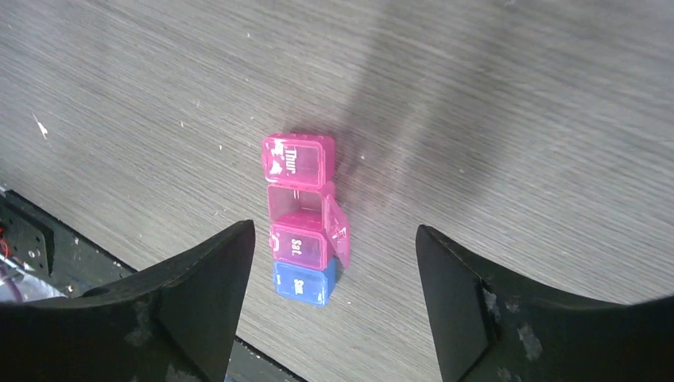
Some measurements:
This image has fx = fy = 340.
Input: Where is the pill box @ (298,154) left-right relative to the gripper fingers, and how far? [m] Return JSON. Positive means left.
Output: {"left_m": 0.020}
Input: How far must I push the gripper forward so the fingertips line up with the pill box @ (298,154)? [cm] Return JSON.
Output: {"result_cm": 5.9}
